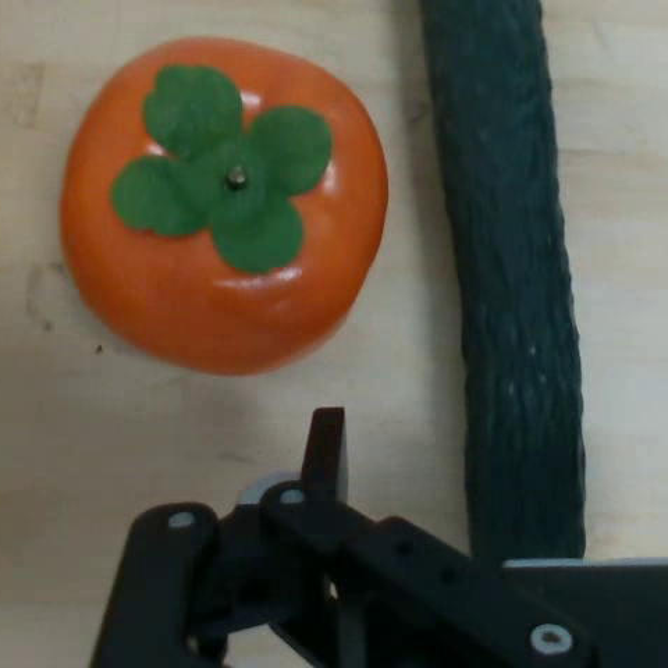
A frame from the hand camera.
Looking at a see-through print of this image from the printed side, is the cucumber to the left or right of the persimmon?
=> right
Suppose the camera faces due south. Is the persimmon on the west or east side of the cucumber?
=> east
If objects in the photo were listed from top to bottom, which of the persimmon or the cucumber would come earlier?
=> the cucumber
